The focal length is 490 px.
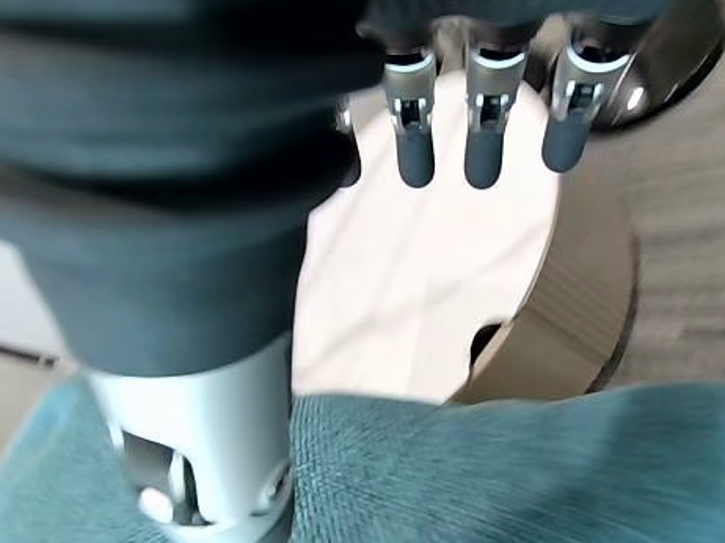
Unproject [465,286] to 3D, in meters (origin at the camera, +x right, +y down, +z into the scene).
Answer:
(0.113, 0.016, 0.531)

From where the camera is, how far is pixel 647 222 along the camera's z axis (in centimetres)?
70.8

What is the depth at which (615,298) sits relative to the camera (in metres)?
0.635

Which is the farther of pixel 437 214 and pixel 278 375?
pixel 437 214

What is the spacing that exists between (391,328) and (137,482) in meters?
0.518

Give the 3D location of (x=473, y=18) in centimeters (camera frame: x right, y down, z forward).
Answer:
(1.9, -4.2, 8.2)

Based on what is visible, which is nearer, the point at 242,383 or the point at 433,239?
the point at 242,383

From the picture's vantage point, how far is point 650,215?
0.708 m

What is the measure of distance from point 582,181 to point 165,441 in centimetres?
61.6

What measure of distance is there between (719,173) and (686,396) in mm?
715

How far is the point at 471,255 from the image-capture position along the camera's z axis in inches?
21.47

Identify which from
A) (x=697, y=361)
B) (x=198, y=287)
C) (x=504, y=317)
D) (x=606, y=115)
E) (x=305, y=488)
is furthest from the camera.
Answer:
(x=606, y=115)

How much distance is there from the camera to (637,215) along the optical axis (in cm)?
72.2

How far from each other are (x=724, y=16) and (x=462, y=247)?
24.33 inches

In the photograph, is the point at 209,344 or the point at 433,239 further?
the point at 433,239

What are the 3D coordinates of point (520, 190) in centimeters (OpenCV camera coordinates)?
(17.6, -9.0, 53.9)

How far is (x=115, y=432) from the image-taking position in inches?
2.98

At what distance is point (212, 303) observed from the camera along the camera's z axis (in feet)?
0.214

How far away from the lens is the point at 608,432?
11.1 cm

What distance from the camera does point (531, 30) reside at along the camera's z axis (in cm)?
11.7

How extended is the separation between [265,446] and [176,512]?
16 millimetres

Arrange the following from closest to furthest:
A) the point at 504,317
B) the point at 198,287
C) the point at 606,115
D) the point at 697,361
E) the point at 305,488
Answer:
1. the point at 198,287
2. the point at 305,488
3. the point at 504,317
4. the point at 697,361
5. the point at 606,115

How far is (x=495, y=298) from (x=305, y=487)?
389 mm
